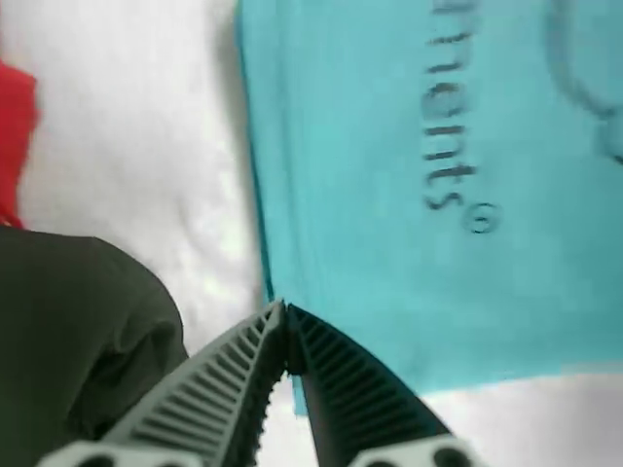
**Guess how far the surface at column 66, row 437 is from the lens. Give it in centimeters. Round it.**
about 14cm

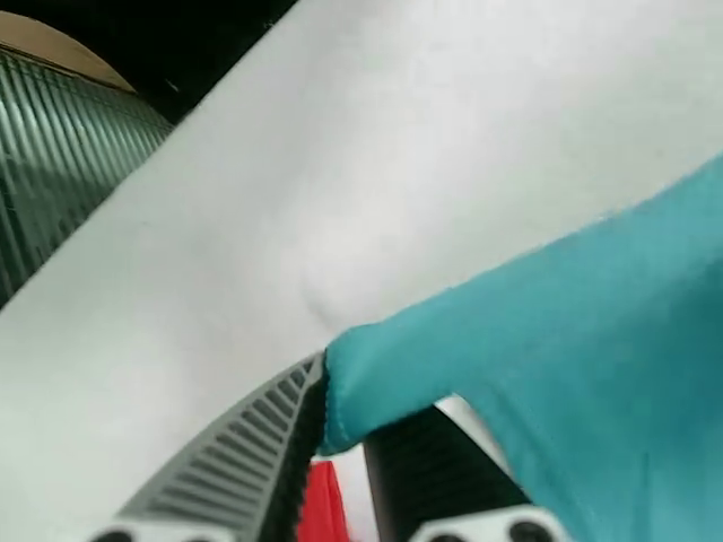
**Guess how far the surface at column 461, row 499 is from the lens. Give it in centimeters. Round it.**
about 8cm

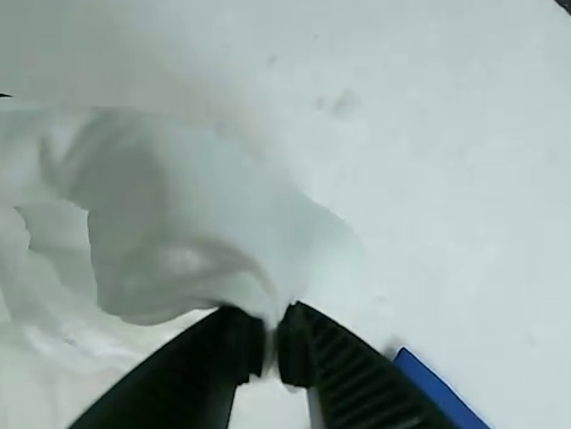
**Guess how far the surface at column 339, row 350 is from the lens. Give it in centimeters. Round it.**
about 12cm

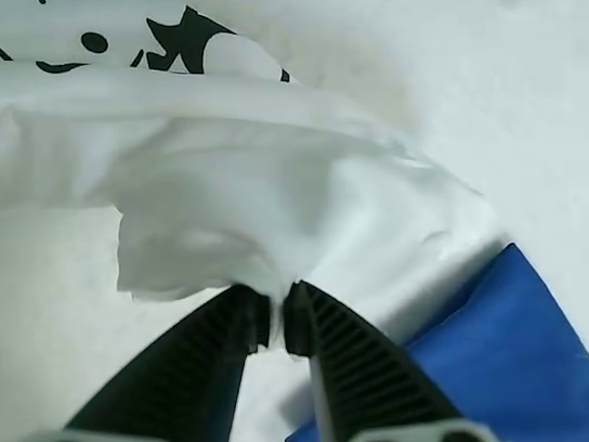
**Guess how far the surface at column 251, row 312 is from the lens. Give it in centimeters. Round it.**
about 13cm

